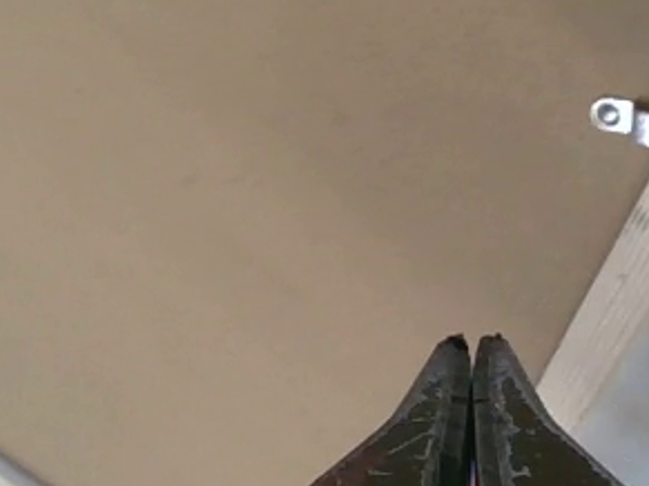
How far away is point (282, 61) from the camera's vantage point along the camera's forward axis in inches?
10.16

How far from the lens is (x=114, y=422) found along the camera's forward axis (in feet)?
1.388

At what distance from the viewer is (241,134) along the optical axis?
0.282 metres

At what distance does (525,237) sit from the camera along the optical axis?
242 mm

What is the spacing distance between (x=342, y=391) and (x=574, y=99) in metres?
0.145

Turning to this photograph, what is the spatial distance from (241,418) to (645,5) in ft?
0.752

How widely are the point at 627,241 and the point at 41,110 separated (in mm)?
199

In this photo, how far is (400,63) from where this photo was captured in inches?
9.27

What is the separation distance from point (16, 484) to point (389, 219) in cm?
31.6

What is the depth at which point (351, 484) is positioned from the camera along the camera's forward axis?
0.291 feet

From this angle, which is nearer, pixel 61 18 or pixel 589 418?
pixel 589 418

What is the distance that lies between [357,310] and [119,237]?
9.5cm

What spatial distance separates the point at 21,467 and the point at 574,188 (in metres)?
0.367

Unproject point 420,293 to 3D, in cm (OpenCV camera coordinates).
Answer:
(2.8, 1.4, 27.6)

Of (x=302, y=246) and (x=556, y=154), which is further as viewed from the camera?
(x=302, y=246)

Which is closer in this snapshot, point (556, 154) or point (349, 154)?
point (556, 154)

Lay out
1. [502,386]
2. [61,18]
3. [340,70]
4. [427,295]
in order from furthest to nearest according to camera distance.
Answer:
[61,18], [427,295], [340,70], [502,386]

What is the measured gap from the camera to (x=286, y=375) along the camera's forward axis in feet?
1.096

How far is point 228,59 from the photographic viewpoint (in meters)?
0.269

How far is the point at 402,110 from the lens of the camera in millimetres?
243

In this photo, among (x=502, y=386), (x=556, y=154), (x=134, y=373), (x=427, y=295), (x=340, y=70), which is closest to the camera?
(x=502, y=386)

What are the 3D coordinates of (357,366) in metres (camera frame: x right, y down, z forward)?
(0.012, 0.039, 0.310)

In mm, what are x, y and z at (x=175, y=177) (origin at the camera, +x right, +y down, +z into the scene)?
(-44, -20, 310)
